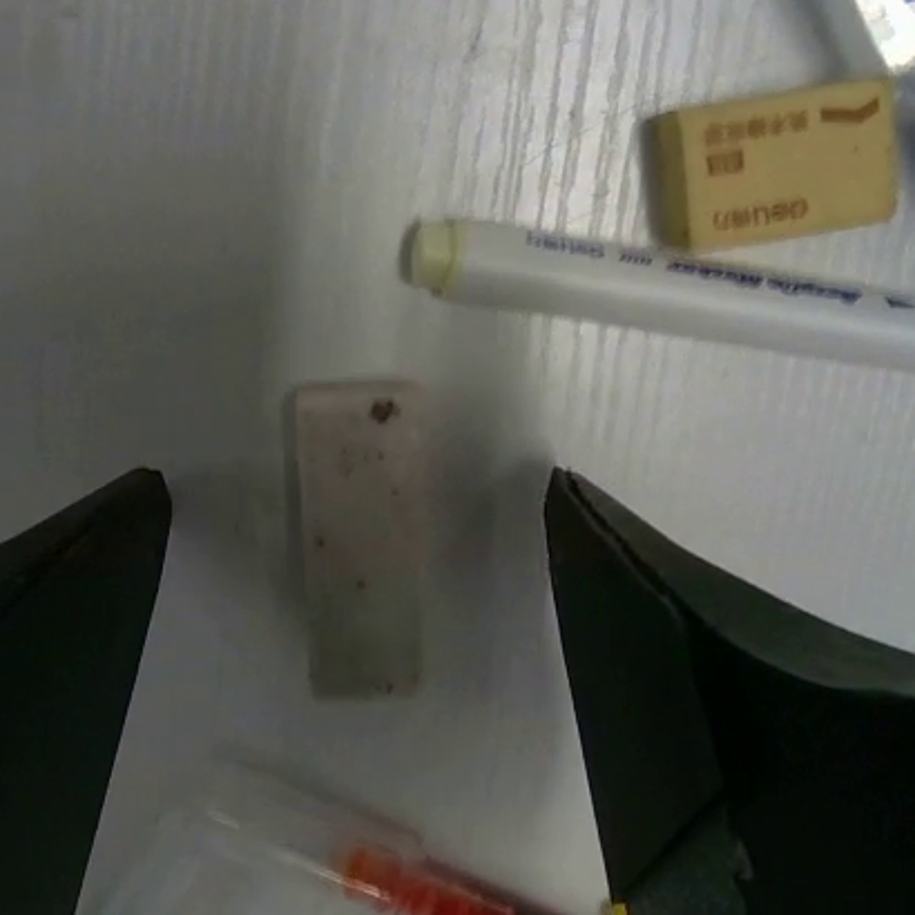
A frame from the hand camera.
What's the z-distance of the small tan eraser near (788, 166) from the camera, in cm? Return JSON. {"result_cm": 13.1}
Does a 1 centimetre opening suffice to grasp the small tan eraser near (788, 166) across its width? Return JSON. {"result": false}
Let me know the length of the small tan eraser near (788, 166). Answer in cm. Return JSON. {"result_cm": 3.5}
